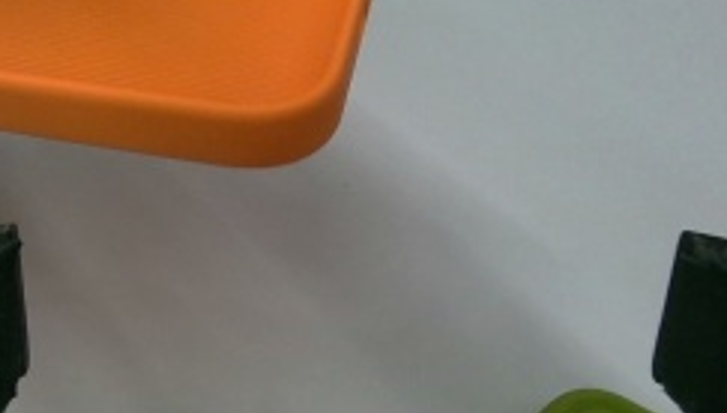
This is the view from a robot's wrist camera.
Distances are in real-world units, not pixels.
The point at (357, 130) lies at a distance from the point at (405, 13) of about 7.9 cm.
The point at (264, 285) and the point at (354, 231) sit about 3.4 cm from each other.
The distance from the camera to the point at (264, 285) is 18.7 cm.
The range from the camera to the point at (354, 231) is 20.3 cm.
The depth of the point at (357, 130) is 23.4 cm.
Of the point at (405, 13) and the point at (453, 411), the one in front from the camera's view is the point at (453, 411).
From the lens, the point at (483, 279) is about 19.7 cm away.
The estimated distance from the point at (483, 279) to the point at (665, 411) is 5.5 cm.
